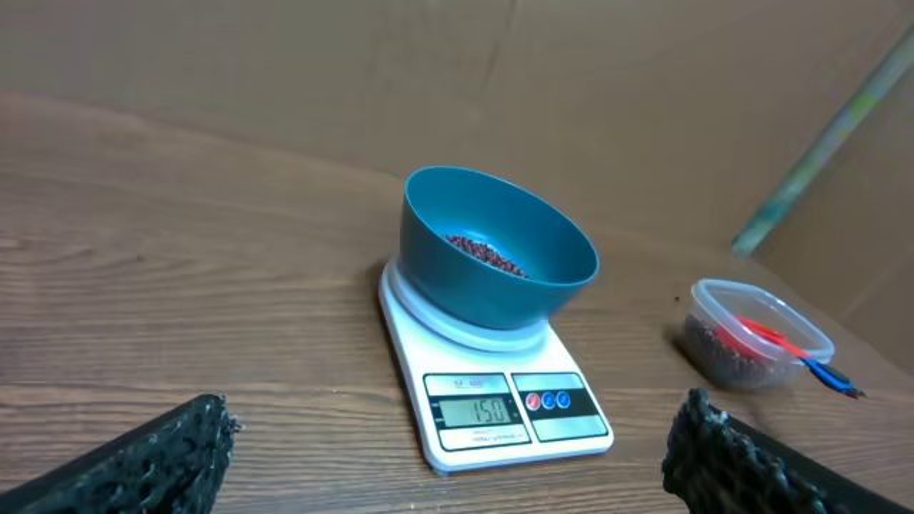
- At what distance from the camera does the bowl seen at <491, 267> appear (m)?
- about 0.300m
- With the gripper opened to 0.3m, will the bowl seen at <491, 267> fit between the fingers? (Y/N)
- Y
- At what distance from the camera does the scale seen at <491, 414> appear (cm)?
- about 31.4cm
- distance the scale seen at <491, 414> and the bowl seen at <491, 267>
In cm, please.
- about 10.1cm
